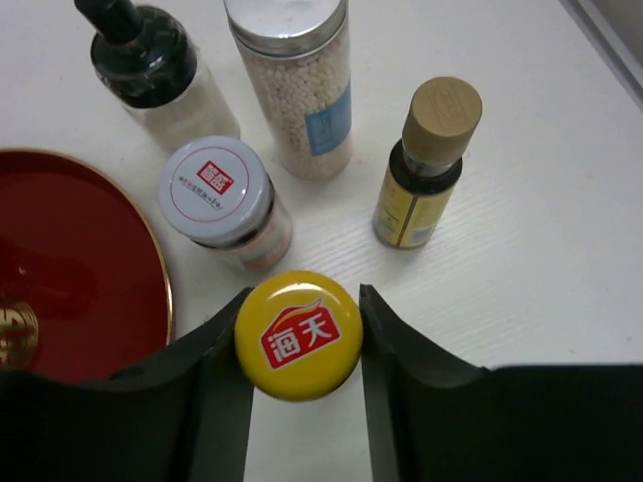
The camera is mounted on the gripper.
1. depth from camera for point x=283, y=134
[m]
0.256m
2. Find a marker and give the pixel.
No marker in this image
